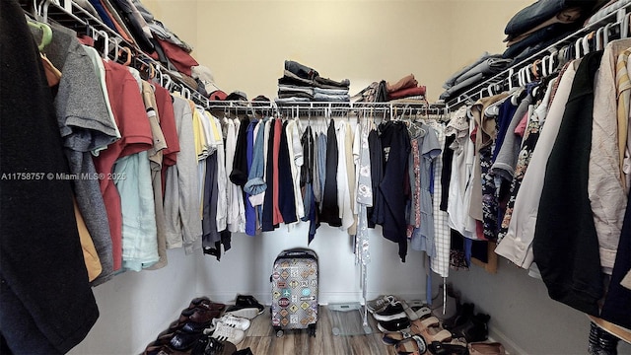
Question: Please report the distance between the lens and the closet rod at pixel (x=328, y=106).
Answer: about 1.6 metres

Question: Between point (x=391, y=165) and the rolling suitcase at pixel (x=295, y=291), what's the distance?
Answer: about 1.0 metres

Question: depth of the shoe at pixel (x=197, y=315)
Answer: about 1.6 metres

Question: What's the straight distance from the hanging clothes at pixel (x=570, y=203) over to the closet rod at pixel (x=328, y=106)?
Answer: about 1.2 metres

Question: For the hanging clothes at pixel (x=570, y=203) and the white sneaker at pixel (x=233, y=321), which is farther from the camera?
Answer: the white sneaker

